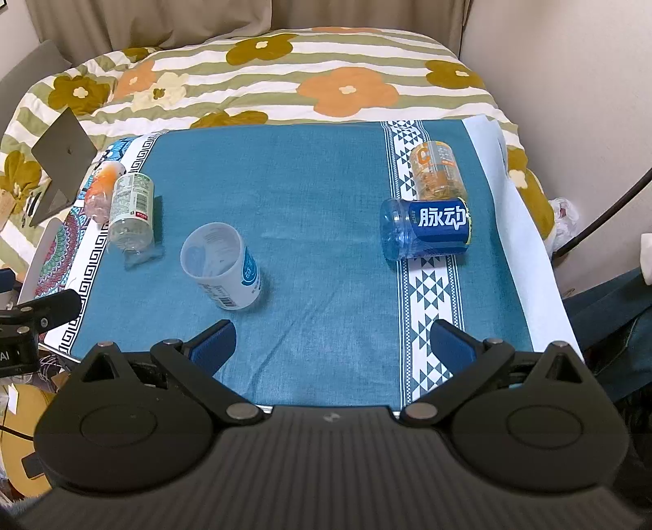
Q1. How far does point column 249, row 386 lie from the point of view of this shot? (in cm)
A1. 26.0

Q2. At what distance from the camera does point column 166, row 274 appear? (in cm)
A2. 32.0

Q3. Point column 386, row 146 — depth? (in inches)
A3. 16.0

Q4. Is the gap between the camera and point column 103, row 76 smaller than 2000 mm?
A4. yes

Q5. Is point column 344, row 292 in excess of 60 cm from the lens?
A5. no

